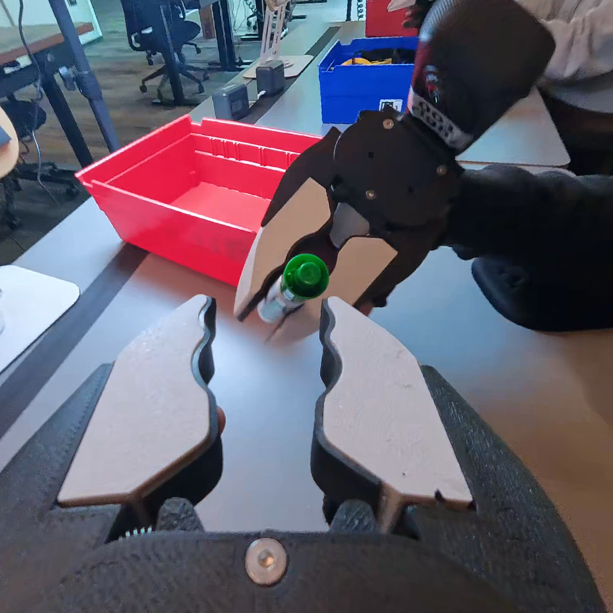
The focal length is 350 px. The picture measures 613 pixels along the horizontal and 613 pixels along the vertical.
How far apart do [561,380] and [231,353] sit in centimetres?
30.4

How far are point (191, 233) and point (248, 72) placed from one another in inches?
35.44

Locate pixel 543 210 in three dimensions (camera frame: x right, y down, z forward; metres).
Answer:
(0.163, -0.066, 0.272)

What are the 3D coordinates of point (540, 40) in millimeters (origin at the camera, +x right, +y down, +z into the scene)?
(74, -85, 127)

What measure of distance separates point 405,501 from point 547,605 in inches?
0.84

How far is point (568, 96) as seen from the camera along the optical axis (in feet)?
2.97

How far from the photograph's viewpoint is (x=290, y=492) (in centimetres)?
26.1

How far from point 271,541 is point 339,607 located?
0.01 meters

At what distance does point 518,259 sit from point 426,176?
146 mm

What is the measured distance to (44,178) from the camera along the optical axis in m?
1.96

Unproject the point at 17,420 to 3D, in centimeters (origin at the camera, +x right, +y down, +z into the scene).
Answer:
(-27.9, 11.0, 29.5)

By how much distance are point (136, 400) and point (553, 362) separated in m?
0.38

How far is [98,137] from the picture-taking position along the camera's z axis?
8.819 ft

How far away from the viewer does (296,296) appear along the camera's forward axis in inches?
5.80

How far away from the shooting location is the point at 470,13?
0.13 meters

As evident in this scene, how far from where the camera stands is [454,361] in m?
0.35

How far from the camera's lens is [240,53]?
4.09 m

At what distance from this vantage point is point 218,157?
0.55 m
